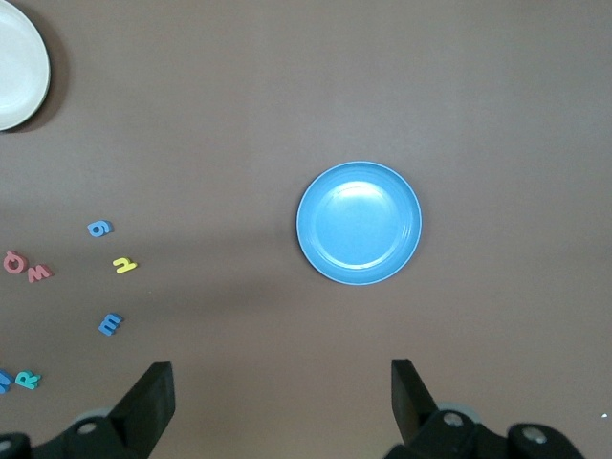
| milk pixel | Not found |
| pixel of the blue plate | <359, 223> |
| 3D dist the spot at <59, 316> to the spot at <112, 187> | 241 millimeters |
| the spot at <179, 402> depth value | 647 millimeters |
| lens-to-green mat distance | Green mat not visible |
